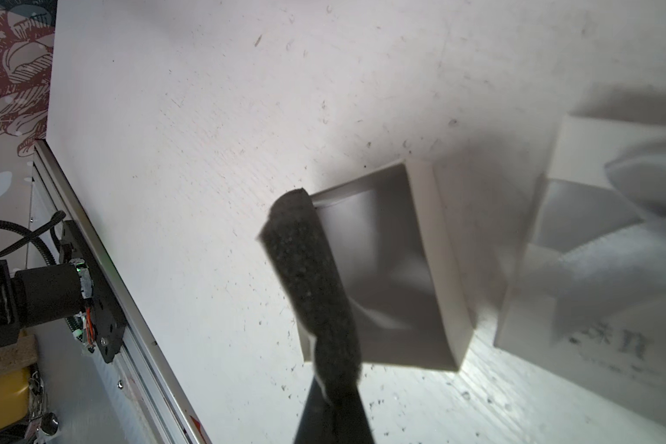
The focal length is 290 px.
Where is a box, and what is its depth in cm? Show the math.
Position in the image: (628, 302)
Edges: (623, 405), (651, 125)
Span in pixels = √((651 - 623)² + (405 - 125)²) = 281 px
True span ≈ 7.2 cm
Depth = focal length · true span / span in pixels = 290 · 7.2 / 281 = 7.4 cm
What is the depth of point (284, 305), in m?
0.190
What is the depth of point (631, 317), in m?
0.080
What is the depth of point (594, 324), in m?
0.085
